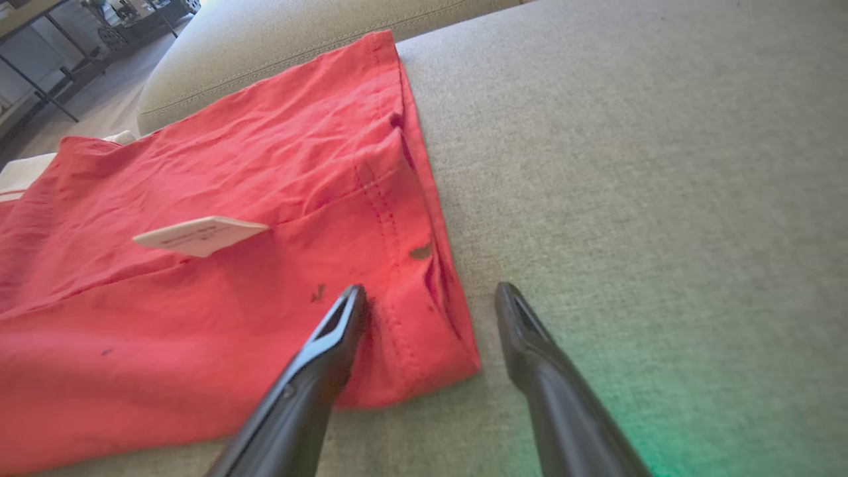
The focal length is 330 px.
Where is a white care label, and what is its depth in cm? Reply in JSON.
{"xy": [199, 237], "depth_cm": 12.7}
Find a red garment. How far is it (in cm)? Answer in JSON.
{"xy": [154, 335], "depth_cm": 12.3}
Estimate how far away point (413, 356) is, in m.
0.093
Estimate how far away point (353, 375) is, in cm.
9.8
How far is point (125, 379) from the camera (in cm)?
10.9
